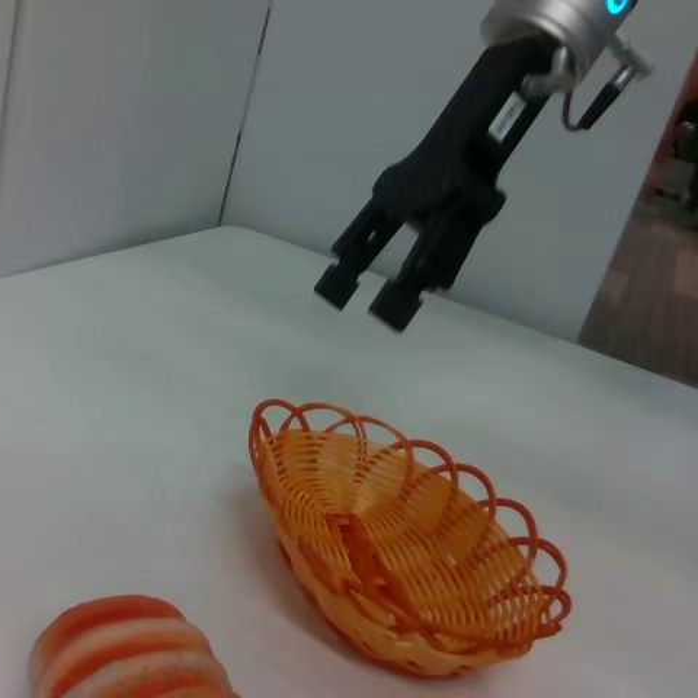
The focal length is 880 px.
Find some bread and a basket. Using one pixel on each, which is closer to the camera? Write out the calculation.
Bread: pixel (133, 656), depth ≈ 26.2 cm
Basket: pixel (407, 553), depth ≈ 39.0 cm
Compare the depths: 26.2 < 39.0
Closer to the camera: bread
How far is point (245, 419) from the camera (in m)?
0.518
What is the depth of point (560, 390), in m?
0.695
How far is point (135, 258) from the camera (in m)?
0.757
